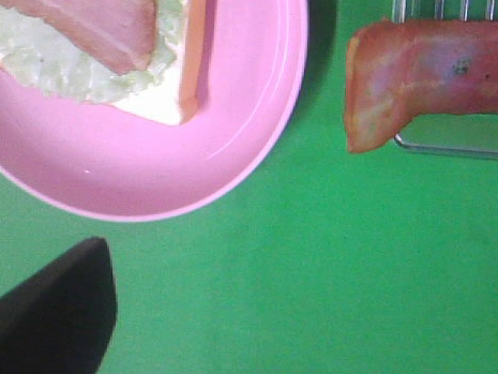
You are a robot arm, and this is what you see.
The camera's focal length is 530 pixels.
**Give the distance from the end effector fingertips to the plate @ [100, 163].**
212 mm

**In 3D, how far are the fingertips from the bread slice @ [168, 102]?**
160 mm

